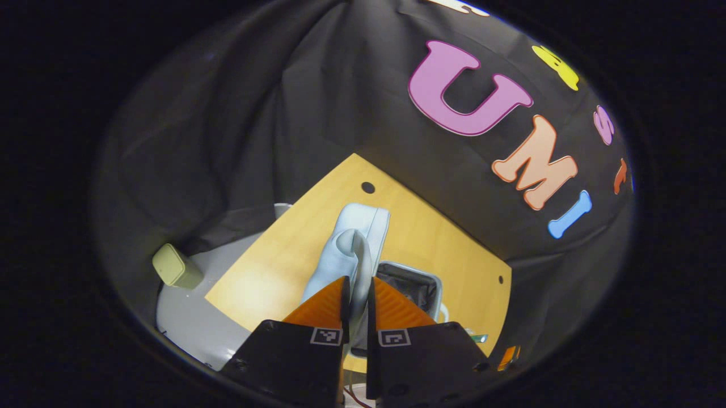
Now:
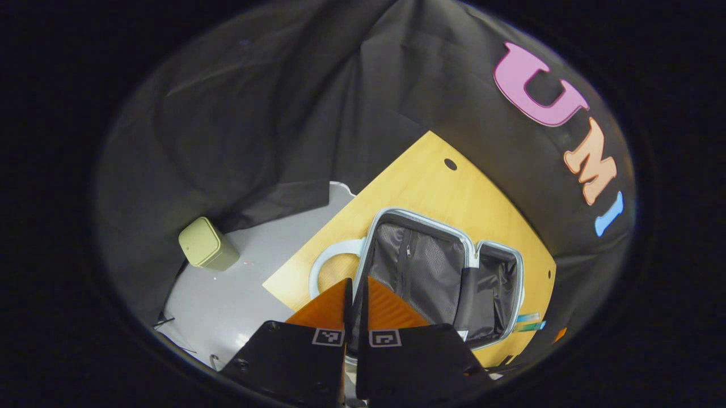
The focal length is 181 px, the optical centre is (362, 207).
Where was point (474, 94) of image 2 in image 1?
[389, 112]
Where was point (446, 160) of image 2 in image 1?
[363, 183]
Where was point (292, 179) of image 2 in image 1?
[238, 205]
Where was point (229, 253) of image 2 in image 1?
[194, 273]
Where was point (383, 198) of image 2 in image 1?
[287, 230]
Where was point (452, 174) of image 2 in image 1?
[369, 198]
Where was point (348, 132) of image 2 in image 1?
[283, 159]
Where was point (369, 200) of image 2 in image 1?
[275, 233]
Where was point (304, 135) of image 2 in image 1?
[241, 167]
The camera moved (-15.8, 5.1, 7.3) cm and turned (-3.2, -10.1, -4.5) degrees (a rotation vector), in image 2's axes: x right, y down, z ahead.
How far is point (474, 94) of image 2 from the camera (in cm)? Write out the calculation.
Match in image 1: (389, 112)
Lens distortion: too large to triangulate
Estimated depth ≈ 38.9 cm
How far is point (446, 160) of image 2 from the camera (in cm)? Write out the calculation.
Match in image 1: (363, 183)
Lens distortion: too large to triangulate
Estimated depth ≈ 55.3 cm
